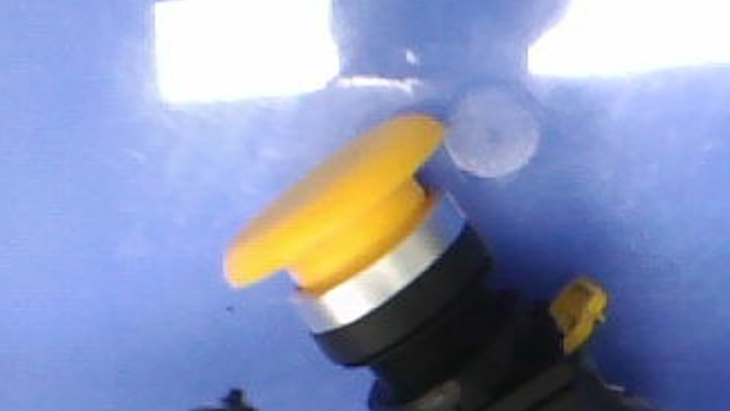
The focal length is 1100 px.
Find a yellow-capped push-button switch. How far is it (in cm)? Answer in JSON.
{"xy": [349, 214], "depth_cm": 14.9}
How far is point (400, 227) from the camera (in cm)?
15.2
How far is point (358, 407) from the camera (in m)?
0.189
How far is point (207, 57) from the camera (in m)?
0.179
